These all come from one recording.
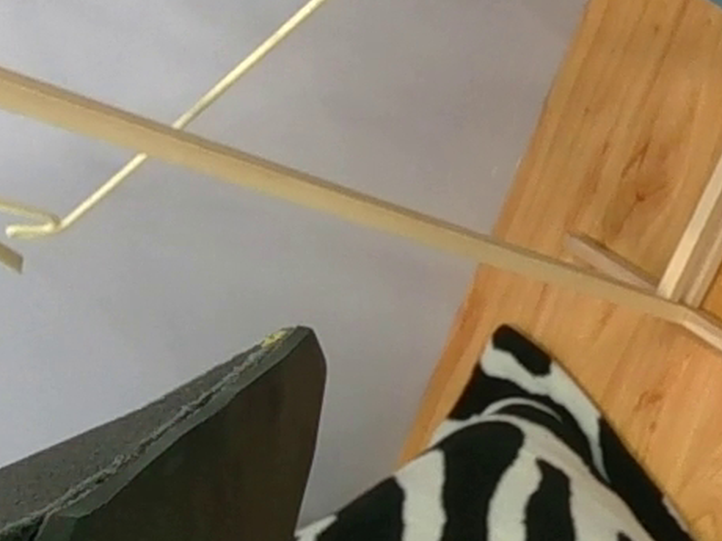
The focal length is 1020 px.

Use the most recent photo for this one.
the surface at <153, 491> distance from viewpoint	10.2 cm
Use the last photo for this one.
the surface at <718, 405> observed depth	66.6 cm
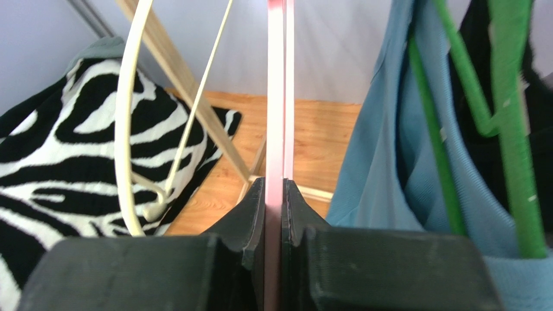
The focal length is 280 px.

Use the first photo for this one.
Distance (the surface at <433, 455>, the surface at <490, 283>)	21.1 cm
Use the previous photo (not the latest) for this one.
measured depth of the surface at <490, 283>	89.2 cm
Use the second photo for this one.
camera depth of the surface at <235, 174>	67.6 cm
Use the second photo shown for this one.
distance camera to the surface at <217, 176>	68.2 cm
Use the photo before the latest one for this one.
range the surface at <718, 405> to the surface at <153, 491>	62.5 cm
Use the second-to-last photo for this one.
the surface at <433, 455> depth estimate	72.9 cm
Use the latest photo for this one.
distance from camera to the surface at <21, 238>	43.5 cm
